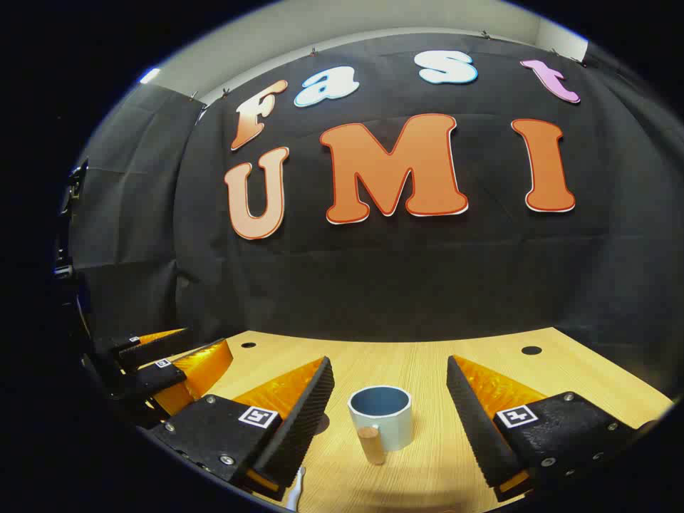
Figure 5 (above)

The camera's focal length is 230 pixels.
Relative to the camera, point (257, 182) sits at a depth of 0.745 metres.
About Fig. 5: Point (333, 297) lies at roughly 0.688 metres from the camera.
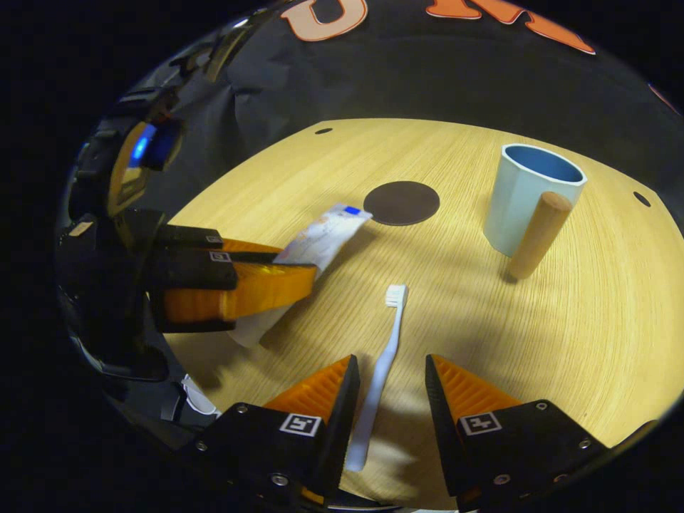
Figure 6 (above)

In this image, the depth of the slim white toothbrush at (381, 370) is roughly 0.142 metres.
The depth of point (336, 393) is 0.084 metres.
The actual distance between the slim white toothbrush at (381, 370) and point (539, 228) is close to 0.153 metres.
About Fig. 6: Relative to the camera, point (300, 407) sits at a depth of 0.072 metres.
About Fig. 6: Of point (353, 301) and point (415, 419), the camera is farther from point (353, 301).
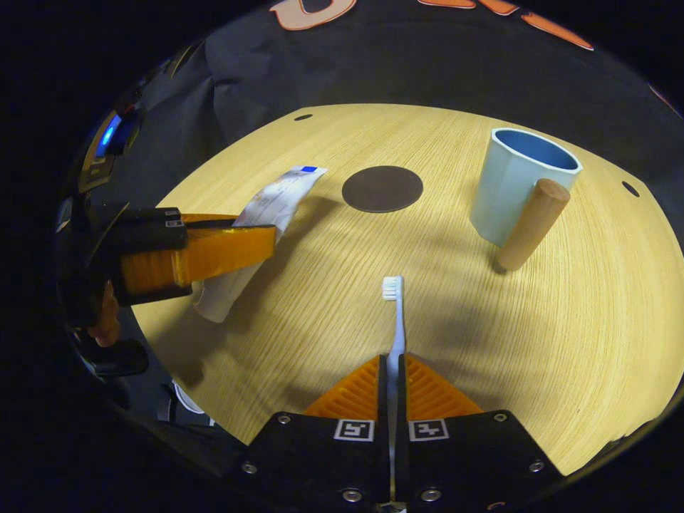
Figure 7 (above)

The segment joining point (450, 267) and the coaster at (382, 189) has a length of 0.130 metres.
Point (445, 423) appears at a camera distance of 0.054 metres.
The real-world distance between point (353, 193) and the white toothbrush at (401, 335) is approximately 0.180 metres.
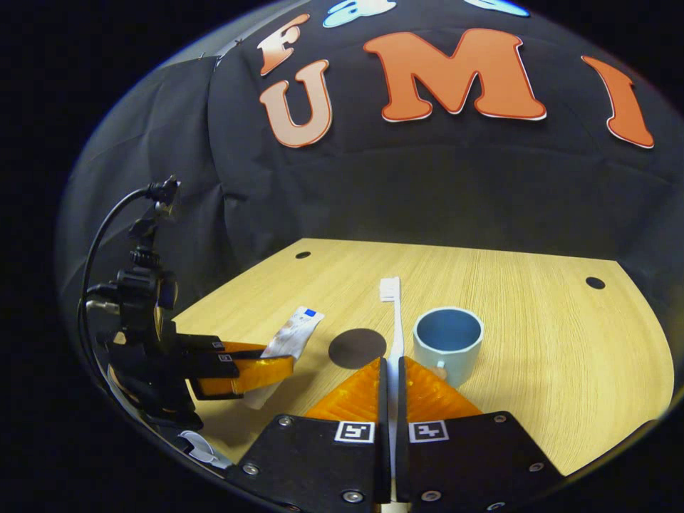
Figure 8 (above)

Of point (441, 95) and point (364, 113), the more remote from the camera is point (364, 113).
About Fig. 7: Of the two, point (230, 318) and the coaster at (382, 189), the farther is the coaster at (382, 189).
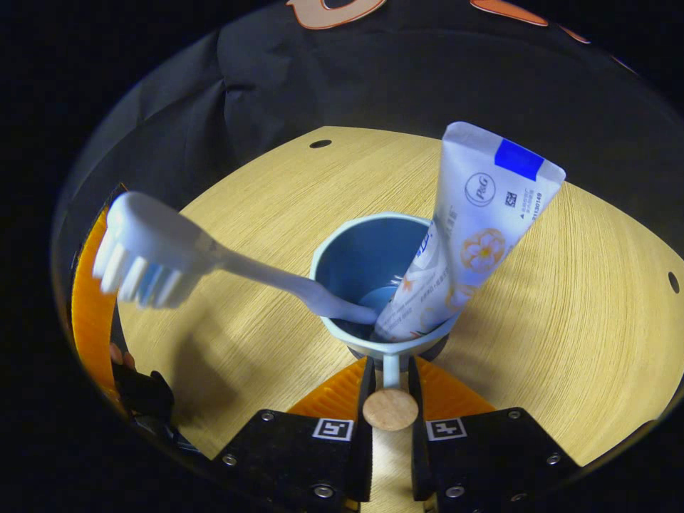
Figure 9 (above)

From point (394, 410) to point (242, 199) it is 0.416 metres.
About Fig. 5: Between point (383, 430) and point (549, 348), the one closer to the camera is point (383, 430).
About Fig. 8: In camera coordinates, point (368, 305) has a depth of 0.427 metres.
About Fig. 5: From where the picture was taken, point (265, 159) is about 0.714 metres away.
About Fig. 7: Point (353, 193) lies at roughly 0.250 metres from the camera.
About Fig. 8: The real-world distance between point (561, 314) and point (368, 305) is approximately 0.374 metres.
